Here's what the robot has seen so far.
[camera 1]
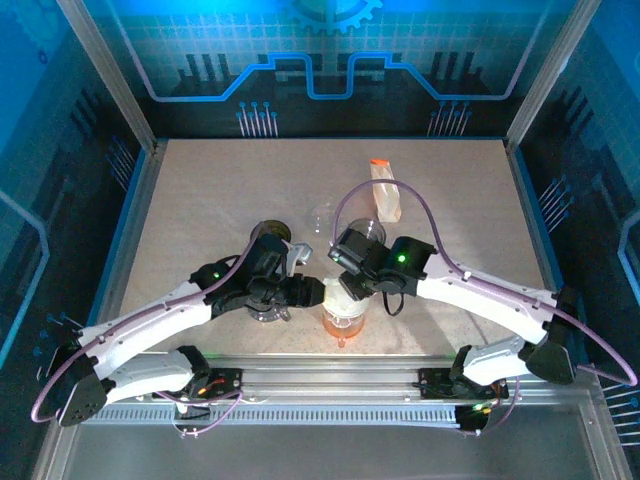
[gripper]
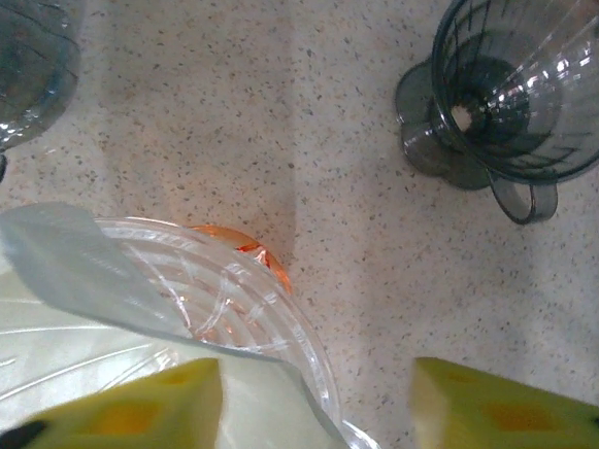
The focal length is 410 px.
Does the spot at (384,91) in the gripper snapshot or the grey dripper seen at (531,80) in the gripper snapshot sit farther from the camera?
spot at (384,91) in the gripper snapshot
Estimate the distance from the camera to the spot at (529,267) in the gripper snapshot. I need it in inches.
10.8
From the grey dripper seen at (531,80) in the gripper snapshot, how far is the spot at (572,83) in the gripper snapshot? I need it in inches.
0.9
